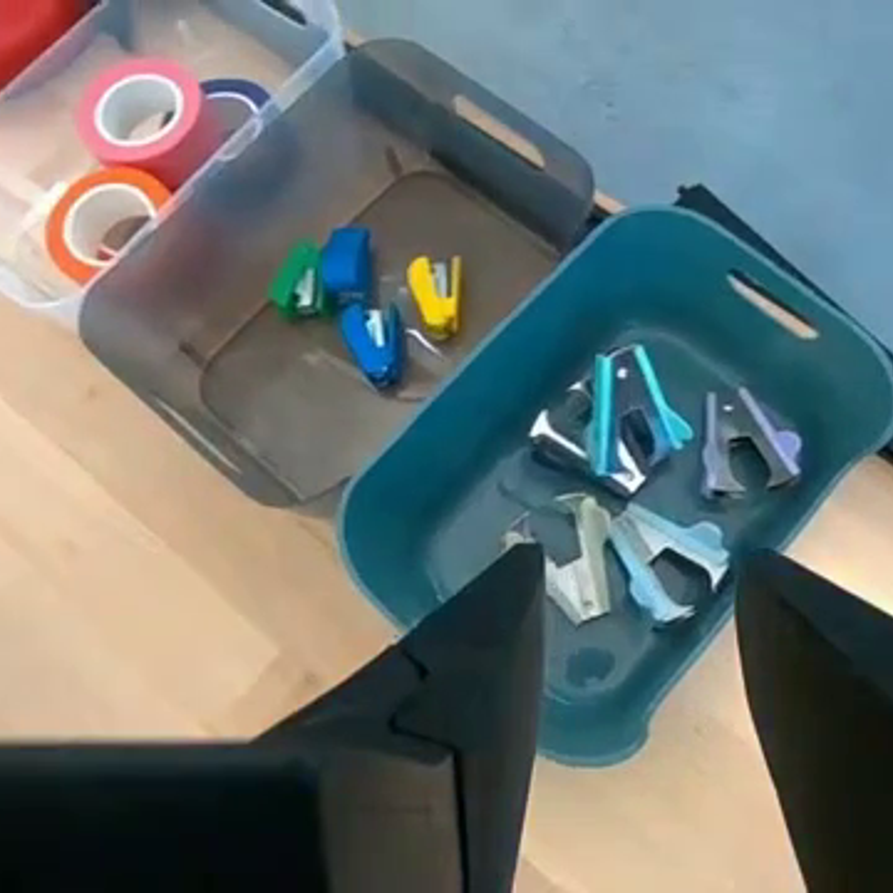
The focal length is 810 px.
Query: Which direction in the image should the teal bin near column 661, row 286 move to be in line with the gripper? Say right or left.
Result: left
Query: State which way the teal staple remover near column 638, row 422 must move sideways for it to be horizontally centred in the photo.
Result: left
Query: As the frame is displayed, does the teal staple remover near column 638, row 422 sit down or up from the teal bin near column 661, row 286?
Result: down
